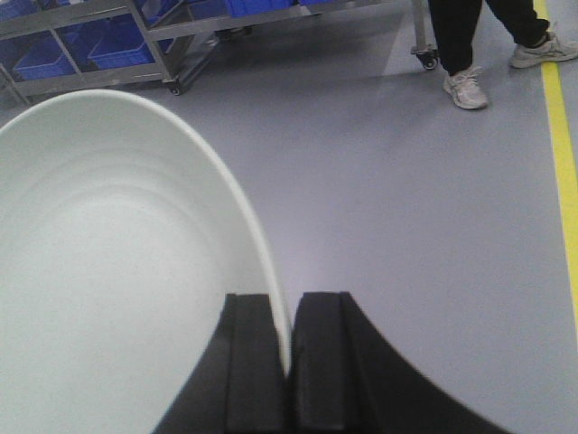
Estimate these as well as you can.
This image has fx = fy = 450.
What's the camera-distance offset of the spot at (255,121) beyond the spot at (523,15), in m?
0.42
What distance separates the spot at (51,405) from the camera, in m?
0.17
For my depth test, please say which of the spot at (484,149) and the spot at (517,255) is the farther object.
spot at (484,149)
